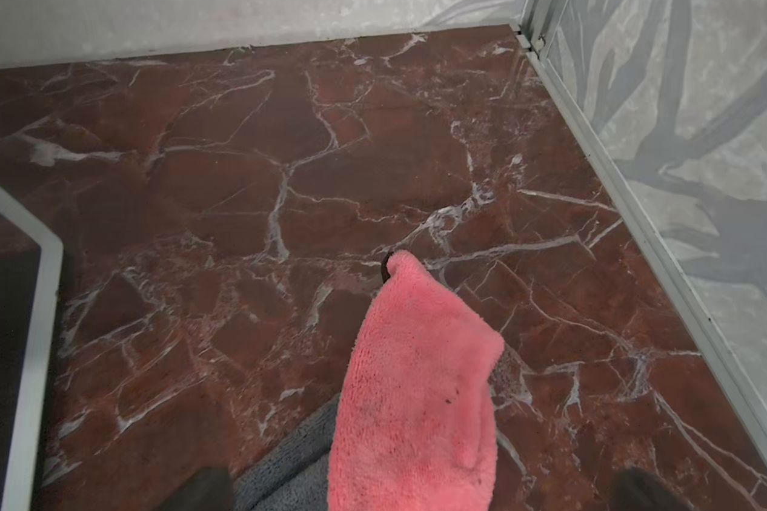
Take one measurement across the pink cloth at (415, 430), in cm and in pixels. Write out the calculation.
Real size ~ 8.3 cm
Opposite edges: (337, 417), (496, 444)
Size in pixels = sqrt((496 - 337)**2 + (444 - 417)**2) = 161 px
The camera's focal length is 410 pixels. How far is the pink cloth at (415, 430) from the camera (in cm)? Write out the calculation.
Depth = focal length * real size / size in pixels = 410 * 8.3 / 161 = 21.1 cm
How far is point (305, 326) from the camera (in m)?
0.273
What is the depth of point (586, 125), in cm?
46.1
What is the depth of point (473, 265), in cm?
30.8
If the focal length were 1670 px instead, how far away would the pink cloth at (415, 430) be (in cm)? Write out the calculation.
Depth = focal length * real size / size in pixels = 1670 * 8.3 / 161 = 86.1 cm
